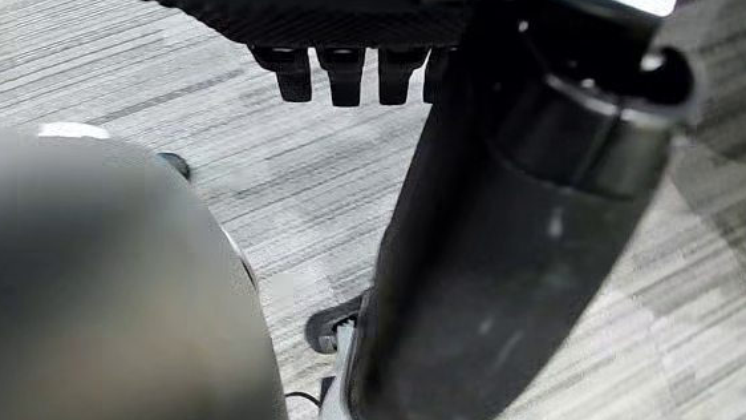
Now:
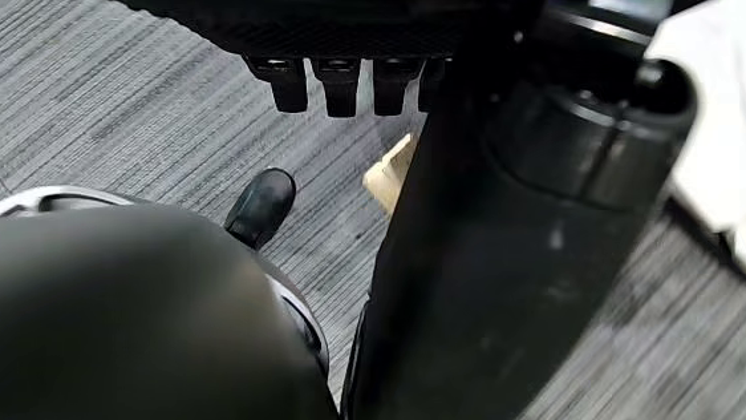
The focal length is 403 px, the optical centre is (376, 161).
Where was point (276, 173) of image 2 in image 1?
hidden
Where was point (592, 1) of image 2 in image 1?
moved
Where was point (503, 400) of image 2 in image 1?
on the gripper
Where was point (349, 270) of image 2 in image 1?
hidden
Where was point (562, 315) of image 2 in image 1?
on the gripper
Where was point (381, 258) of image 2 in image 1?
on the gripper
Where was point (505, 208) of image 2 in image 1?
on the gripper
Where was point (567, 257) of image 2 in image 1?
on the gripper
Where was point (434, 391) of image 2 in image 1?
on the gripper
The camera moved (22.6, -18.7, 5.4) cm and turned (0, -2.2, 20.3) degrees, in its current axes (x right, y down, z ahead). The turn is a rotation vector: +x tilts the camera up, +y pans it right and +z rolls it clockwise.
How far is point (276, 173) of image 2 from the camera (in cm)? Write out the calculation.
Same point in image 1: hidden, so can't triangulate
Depth by eye ≈ 59.3 cm
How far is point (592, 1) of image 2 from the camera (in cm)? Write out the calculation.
Same point in image 1: it moved, so can't triangulate
Depth by eye ≈ 5.1 cm
